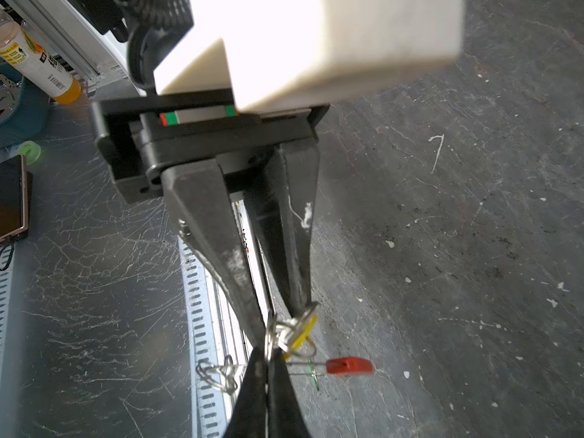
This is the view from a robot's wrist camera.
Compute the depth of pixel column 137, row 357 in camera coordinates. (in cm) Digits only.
35.7
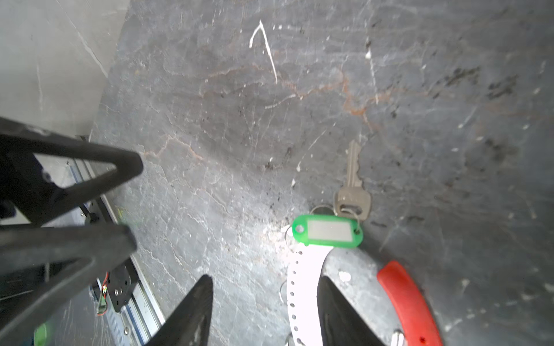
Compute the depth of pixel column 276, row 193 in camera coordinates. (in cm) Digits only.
17.7
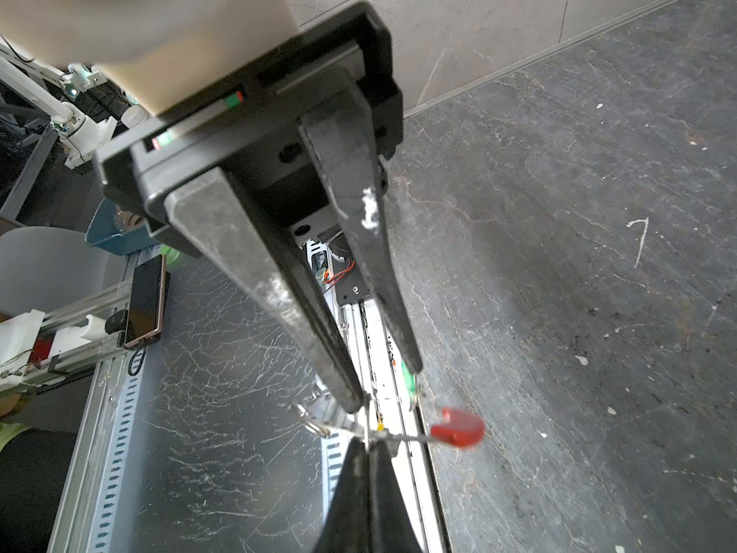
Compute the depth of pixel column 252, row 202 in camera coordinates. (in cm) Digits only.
10.9
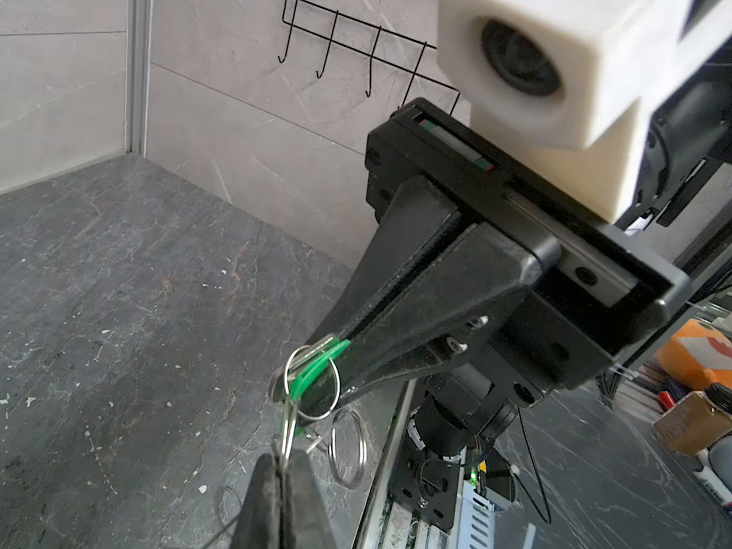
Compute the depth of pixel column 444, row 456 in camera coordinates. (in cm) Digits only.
50.3
